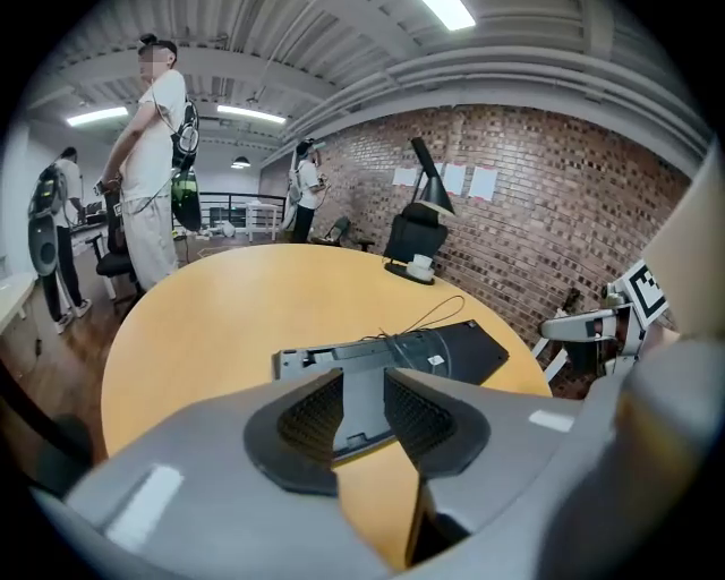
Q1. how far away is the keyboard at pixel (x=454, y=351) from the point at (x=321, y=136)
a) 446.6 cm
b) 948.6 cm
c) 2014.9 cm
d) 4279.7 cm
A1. a

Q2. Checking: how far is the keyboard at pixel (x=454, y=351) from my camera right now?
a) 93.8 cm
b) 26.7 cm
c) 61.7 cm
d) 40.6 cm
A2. b

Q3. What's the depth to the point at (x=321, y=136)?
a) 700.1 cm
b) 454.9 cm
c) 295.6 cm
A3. c

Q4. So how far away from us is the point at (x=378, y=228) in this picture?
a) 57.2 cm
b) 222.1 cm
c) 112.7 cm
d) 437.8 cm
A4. b

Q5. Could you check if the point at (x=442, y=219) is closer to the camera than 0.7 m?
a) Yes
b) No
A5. b

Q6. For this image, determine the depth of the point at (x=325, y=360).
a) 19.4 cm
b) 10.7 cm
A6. a

